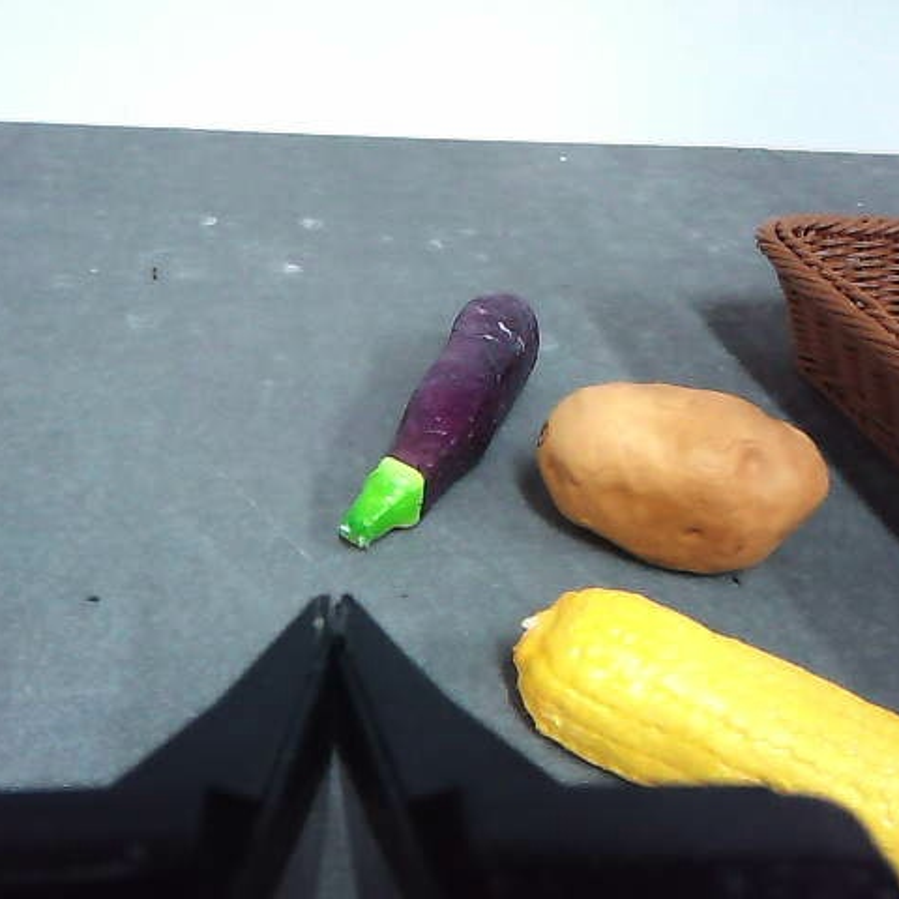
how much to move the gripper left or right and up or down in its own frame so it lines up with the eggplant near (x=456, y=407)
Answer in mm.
46 mm to the right, 25 mm down.
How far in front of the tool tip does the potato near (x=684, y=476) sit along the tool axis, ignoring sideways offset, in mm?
Approx. 136 mm.
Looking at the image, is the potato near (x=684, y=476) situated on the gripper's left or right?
Right.
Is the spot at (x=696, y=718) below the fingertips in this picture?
Yes.
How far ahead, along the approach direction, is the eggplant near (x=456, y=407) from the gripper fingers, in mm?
Approx. 191 mm.
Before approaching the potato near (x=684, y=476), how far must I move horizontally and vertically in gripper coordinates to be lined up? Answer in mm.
111 mm to the right, 31 mm down.
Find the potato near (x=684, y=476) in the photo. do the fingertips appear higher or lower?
Lower.
